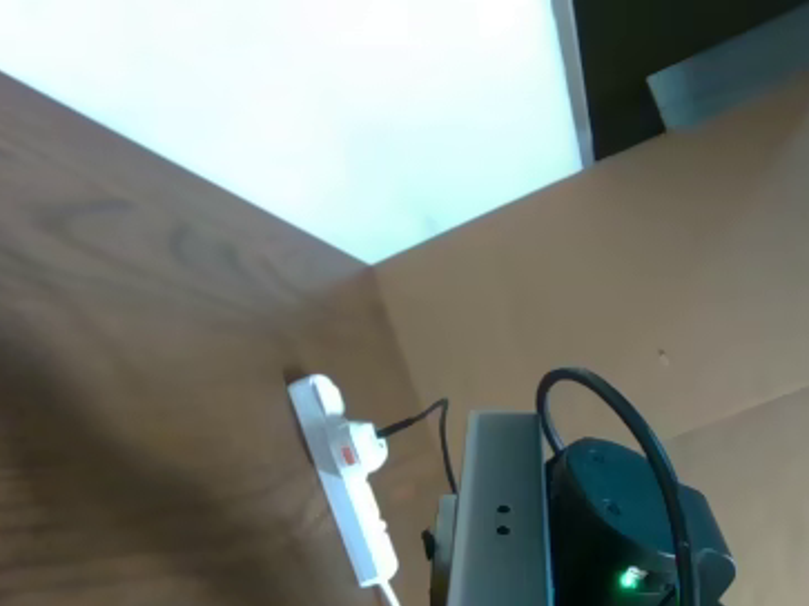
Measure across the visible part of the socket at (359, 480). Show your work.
True size ≈ 20.6 cm
Opposite edges: (319, 376), (394, 571)
Size in pixels = sqrt((394 - 319)^2 + (571 - 376)^2) = 209 px
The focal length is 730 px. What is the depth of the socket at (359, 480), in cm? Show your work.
Distance from the camera = focal length * true size / size in pixels = 730 * 20.6 / 209 = 72.0 cm
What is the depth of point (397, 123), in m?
0.731
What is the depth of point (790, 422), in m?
0.981
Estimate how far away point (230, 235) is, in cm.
70.8
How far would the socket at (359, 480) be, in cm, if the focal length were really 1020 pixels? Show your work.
Distance from the camera = focal length * true size / size in pixels = 1020 * 20.6 / 209 = 100.5 cm
